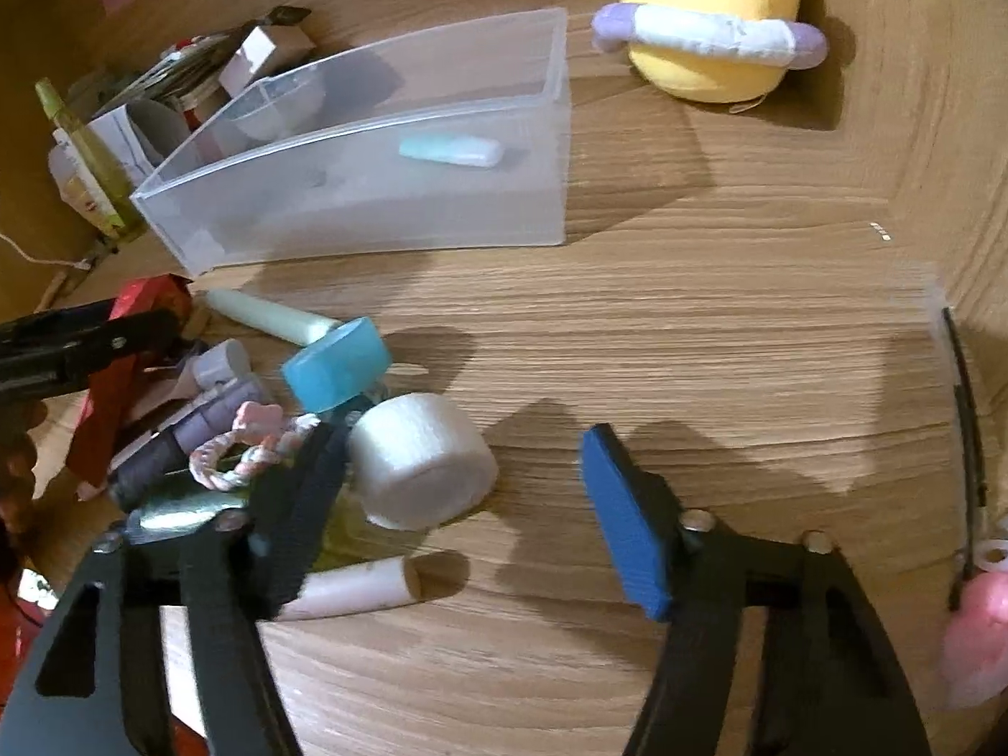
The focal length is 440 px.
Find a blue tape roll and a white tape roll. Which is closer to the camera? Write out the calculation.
Blue tape roll: at (330, 371), depth: about 14.3 cm
White tape roll: at (422, 462), depth: about 10.5 cm
Comparison: 10.5 < 14.3
Closer to the camera: white tape roll
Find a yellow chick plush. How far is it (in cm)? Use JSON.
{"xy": [693, 50], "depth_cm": 17.4}
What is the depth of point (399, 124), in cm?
15.7
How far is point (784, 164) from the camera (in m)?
0.192
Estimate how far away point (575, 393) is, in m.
0.147
